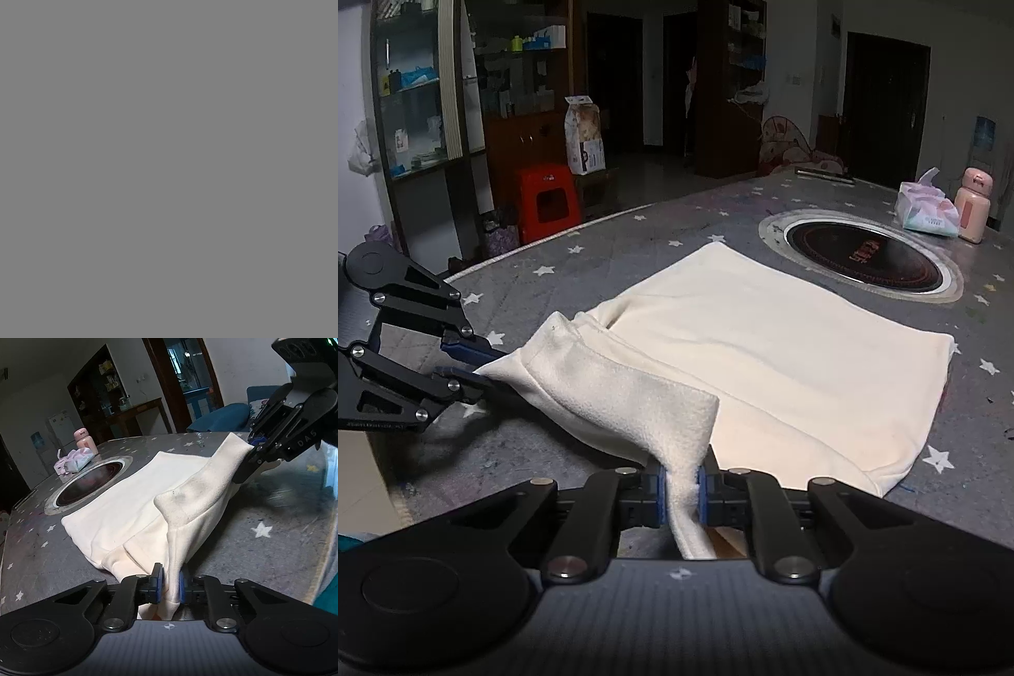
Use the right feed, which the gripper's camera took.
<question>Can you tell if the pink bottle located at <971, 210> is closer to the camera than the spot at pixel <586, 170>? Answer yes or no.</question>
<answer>Yes.</answer>
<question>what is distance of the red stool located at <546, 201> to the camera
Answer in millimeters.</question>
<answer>Roughly 1929 millimeters.</answer>
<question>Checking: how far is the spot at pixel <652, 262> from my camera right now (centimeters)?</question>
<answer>43.4 centimeters or so.</answer>
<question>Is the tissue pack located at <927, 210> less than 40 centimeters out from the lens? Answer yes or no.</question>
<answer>No.</answer>
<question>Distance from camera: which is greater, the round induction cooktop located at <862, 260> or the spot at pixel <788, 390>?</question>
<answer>The round induction cooktop located at <862, 260>.</answer>
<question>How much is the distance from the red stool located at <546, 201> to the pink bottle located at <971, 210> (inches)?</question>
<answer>It comes to 75.9 inches.</answer>
